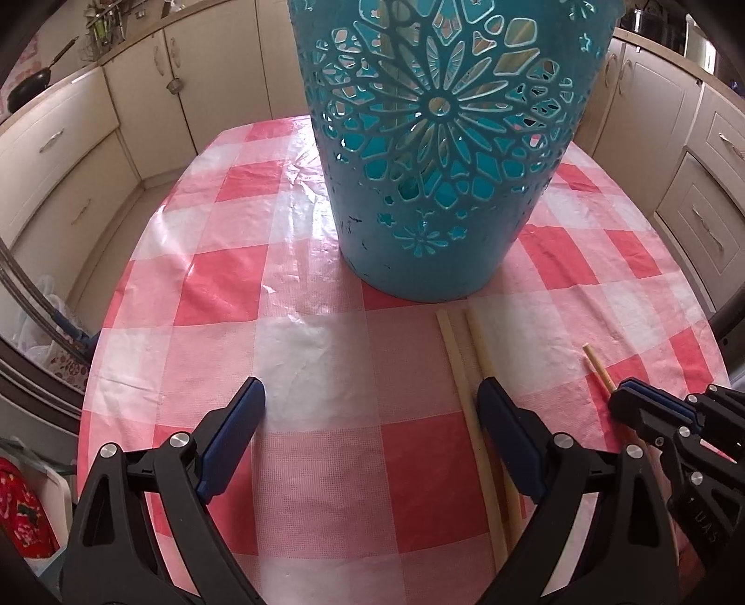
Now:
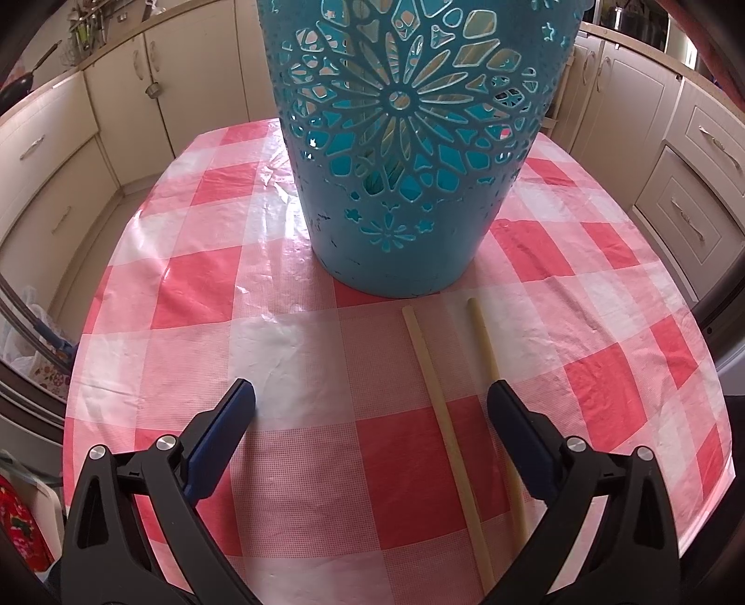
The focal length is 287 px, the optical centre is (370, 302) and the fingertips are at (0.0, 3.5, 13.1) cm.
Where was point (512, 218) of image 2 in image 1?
[539, 223]
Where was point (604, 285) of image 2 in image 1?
[626, 295]
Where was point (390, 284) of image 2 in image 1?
[419, 289]
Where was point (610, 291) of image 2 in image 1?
[632, 301]
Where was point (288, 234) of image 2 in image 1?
[315, 234]
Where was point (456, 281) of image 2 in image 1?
[483, 287]
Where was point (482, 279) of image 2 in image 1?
[508, 286]
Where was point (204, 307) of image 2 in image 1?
[229, 305]
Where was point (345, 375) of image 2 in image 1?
[372, 378]
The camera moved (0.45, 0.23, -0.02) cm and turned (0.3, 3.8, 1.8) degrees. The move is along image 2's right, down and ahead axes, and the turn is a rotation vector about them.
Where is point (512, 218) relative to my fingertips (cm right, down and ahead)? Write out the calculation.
Same point in image 1: (539, 223)
Lens distortion: too large to triangulate
Depth ≈ 19.1 cm
Right of the camera ≈ 10.8 cm
Down from the camera ≈ -6.4 cm
Offset = (right, down, depth) − fingertips = (10.8, -6.4, 19.1) − (0.0, 3.5, 13.1) = (10.8, -9.9, 6.0) cm
Is that point where the fingertips would close? no
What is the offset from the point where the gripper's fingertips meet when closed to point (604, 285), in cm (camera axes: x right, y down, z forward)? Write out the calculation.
Same point in image 1: (626, 295)
Lens distortion: too large to triangulate
Depth ≈ 15.8 cm
Right of the camera ≈ 17.2 cm
Down from the camera ≈ -1.3 cm
Offset = (right, down, depth) − fingertips = (17.2, -1.3, 15.8) − (0.0, 3.5, 13.1) = (17.2, -4.8, 2.7) cm
Is that point where the fingertips would close? no
